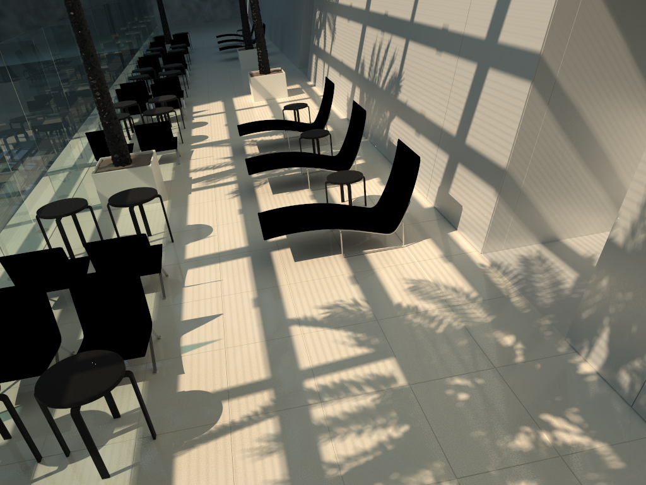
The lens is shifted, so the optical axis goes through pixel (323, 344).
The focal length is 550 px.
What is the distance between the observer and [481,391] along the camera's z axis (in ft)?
15.9

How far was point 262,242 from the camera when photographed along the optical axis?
7864 mm

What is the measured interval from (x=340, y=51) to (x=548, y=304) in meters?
10.7

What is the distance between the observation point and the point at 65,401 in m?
4.05

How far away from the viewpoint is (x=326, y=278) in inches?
267

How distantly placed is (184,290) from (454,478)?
4.27m

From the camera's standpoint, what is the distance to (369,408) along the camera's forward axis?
189 inches

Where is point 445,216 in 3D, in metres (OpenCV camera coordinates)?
(1.76, -1.84, 7.90)

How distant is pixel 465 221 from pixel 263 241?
2.81m

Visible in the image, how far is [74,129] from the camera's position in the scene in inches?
445

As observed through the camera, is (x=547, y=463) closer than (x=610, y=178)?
Yes

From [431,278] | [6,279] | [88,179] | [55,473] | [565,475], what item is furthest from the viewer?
[88,179]

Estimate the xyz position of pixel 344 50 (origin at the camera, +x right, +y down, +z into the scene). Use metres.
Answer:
(0.53, -7.16, 13.40)

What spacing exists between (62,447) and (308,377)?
86.9 inches

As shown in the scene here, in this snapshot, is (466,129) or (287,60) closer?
(466,129)

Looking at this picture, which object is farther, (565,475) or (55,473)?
(55,473)

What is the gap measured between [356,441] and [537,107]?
4241 mm

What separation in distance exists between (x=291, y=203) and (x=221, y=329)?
144 inches

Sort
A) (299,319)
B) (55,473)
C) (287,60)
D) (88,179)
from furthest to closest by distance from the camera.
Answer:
1. (287,60)
2. (88,179)
3. (299,319)
4. (55,473)

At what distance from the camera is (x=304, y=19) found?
745 inches

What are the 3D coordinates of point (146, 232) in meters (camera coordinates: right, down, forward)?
(-2.77, -1.76, 8.61)

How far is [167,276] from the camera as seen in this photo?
7264 millimetres

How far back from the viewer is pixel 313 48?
17.1 meters
